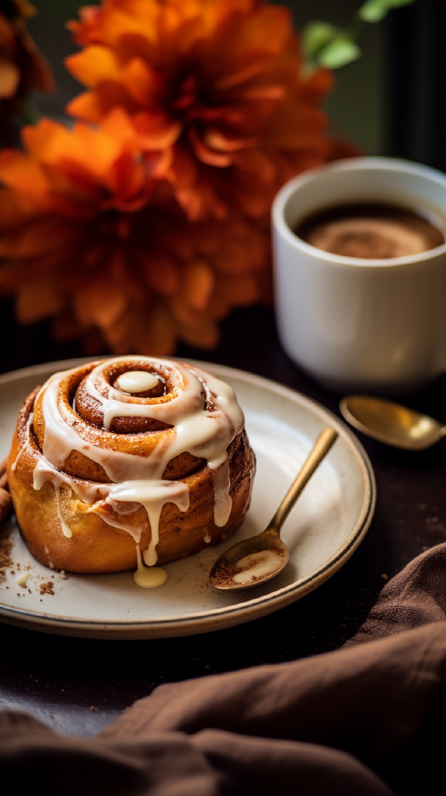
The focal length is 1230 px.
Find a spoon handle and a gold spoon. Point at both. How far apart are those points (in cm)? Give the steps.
Spoon handle: pixel (303, 477), depth: about 52.6 cm
Gold spoon: pixel (268, 543), depth: about 50.1 cm
Gap across the image: about 3.0 cm
Depth gap = 52.6 - 50.1 = 2.5 cm
Distance = sqrt(gap across the image^2 + depth gap^2) = sqrt(3.0^2 + 2.5^2) = 3.9 cm
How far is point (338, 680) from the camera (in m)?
0.42
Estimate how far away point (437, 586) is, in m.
0.48
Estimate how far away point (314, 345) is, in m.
0.60
